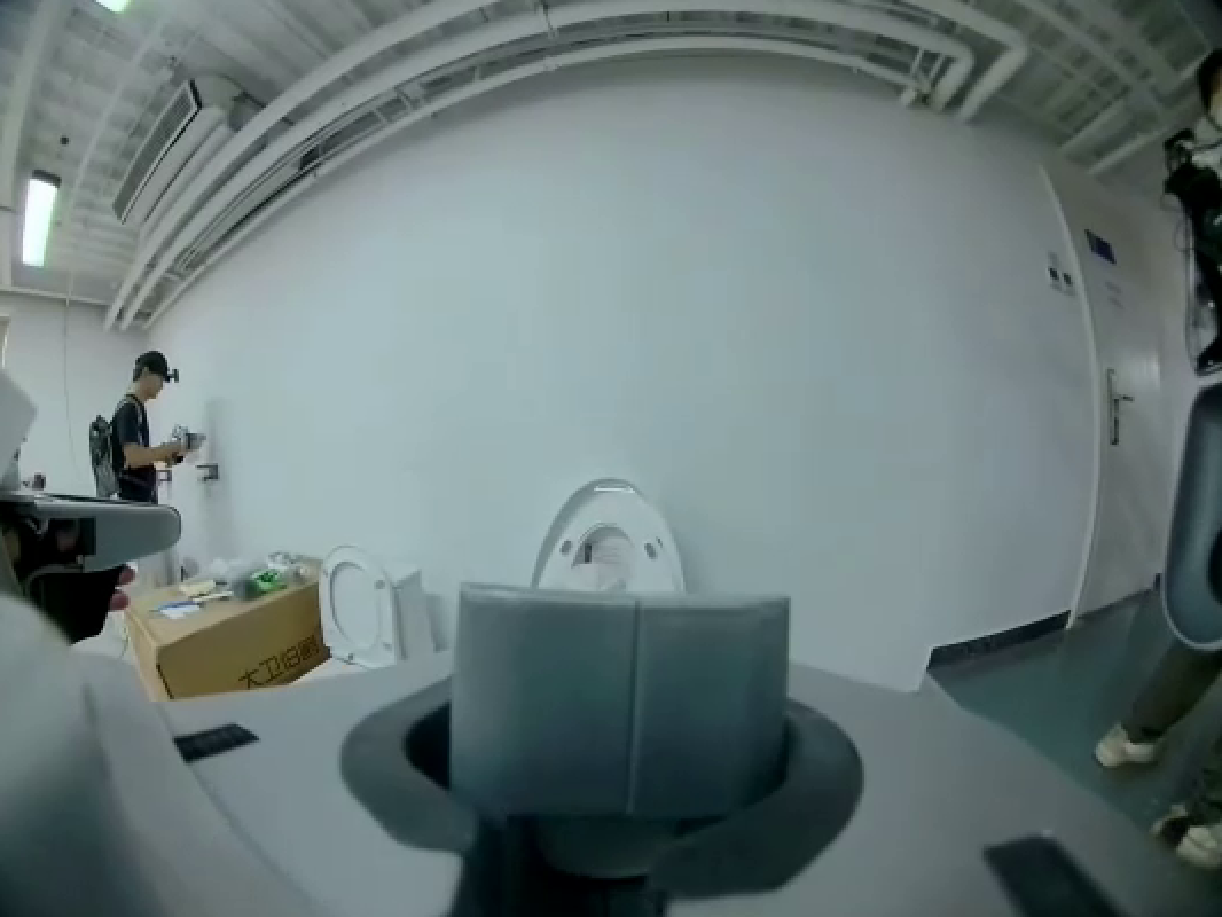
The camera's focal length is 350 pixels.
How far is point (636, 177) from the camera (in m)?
0.942
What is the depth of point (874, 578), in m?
0.898
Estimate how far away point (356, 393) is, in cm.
115.0
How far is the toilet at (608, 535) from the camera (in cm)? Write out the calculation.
Actual size ~ 33.6 cm
Endpoints: (548, 533), (672, 538)
Size in the image = sqrt((672 - 548)**2 + (538 - 533)**2) = 124 px
Depth = focal length * actual size / size in the image = 350 * 33.6 / 124 = 94.8 cm
